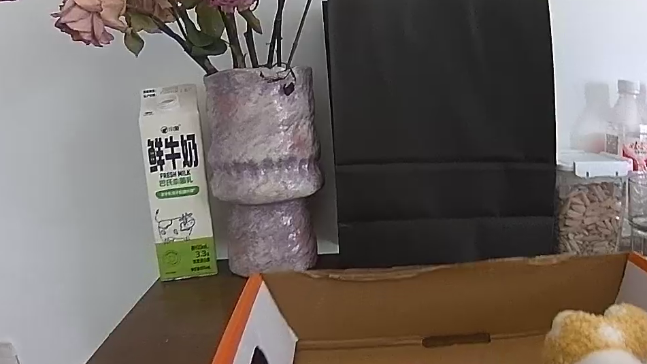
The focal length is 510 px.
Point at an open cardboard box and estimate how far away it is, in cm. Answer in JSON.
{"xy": [443, 298], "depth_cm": 39.9}
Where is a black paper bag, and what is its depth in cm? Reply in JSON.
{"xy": [443, 135], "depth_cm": 53.0}
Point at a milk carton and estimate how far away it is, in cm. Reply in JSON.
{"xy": [177, 182], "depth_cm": 58.3}
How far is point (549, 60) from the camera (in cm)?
47.7
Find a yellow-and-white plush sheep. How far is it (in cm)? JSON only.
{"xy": [606, 359], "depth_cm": 26.3}
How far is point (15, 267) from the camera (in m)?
0.748
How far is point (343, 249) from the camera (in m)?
0.569
